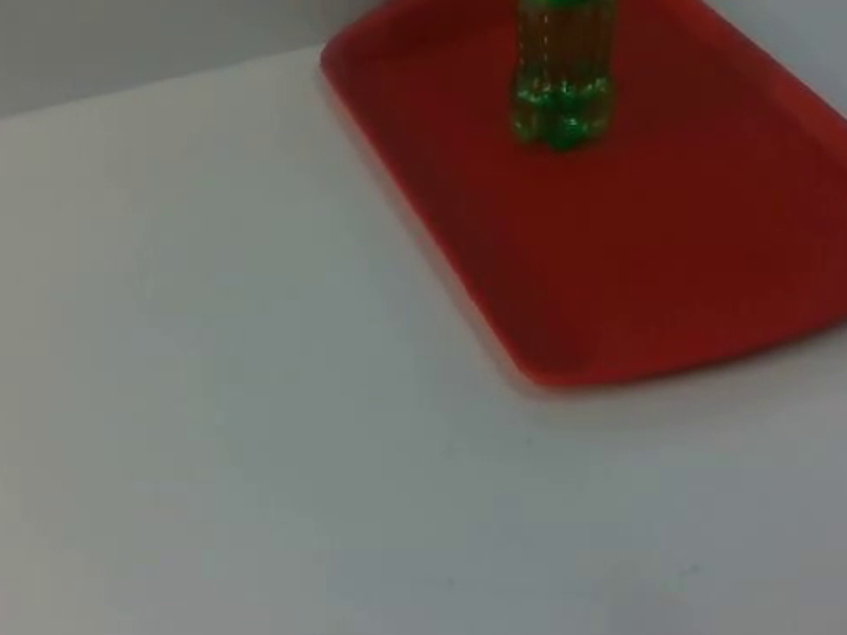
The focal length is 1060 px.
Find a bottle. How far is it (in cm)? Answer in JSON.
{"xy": [561, 98], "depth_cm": 62.5}
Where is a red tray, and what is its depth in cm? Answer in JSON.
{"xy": [735, 221], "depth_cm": 59.6}
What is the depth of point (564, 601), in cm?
45.3
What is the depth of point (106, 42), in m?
0.701
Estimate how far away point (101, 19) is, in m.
0.689
